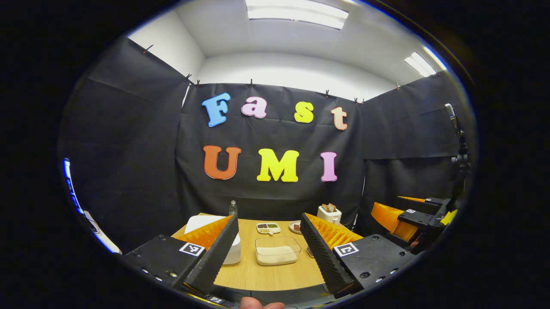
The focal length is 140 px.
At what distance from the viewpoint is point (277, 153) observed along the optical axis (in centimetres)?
111.2

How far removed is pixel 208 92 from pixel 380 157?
1718 millimetres

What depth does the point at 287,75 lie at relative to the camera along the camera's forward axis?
127.8cm

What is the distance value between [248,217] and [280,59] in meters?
2.00

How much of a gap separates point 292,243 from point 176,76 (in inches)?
64.53

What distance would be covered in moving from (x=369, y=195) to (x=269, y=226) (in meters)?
0.89

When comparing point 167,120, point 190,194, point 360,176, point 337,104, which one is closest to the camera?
point 167,120

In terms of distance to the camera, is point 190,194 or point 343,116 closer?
point 190,194

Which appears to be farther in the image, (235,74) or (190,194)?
(235,74)

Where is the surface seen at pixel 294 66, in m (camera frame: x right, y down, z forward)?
(0.251, -1.236, 1.322)

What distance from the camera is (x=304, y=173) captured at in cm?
110.6

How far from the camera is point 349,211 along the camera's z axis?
3.278 ft

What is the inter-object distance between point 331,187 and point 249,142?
2.645 ft

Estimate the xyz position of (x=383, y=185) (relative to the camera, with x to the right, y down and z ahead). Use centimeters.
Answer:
(96.0, 29.4, 90.0)

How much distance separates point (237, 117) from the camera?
1.09 meters

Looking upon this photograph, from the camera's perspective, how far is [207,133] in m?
1.04

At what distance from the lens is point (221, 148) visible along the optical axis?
1050 mm

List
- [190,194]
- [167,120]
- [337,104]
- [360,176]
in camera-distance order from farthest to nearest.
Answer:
[337,104]
[360,176]
[190,194]
[167,120]

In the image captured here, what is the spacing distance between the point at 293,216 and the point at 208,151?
93.5 cm

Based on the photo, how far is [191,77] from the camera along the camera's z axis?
1016mm

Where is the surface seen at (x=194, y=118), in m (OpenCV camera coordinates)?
(-0.693, -0.374, 1.020)

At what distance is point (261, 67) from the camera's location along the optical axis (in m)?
1.25
